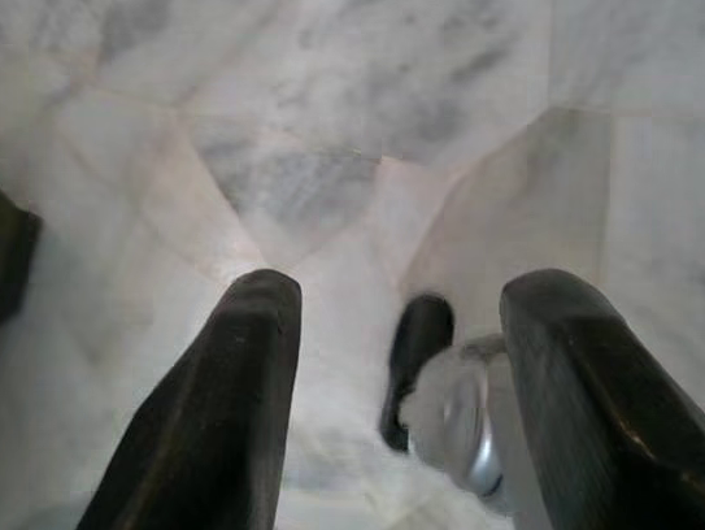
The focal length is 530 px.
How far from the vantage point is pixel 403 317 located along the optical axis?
2.115 ft

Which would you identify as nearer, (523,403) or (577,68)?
(523,403)

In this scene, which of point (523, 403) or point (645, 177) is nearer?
point (523, 403)

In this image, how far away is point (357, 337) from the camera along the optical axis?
25.56 inches

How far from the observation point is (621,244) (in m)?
0.65

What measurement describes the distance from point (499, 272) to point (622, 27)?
344mm

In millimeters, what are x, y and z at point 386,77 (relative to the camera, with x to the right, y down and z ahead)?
(42, -231, 648)

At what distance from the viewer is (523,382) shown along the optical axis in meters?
0.09

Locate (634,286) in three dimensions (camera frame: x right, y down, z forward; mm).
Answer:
(355, 27, 655)

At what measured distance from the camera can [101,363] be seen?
672 mm

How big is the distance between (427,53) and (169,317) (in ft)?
1.49

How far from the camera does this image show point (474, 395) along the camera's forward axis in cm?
29.7

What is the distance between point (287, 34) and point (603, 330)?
25.81 inches

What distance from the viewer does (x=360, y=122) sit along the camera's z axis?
64.9 centimetres

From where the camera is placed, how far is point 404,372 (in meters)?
0.61

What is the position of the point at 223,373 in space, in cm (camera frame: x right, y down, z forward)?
(-1.6, 1.3, 6.6)

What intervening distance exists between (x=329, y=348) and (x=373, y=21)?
1.330ft

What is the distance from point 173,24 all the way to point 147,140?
14.7 centimetres

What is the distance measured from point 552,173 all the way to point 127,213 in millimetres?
525

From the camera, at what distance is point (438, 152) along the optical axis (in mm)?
649
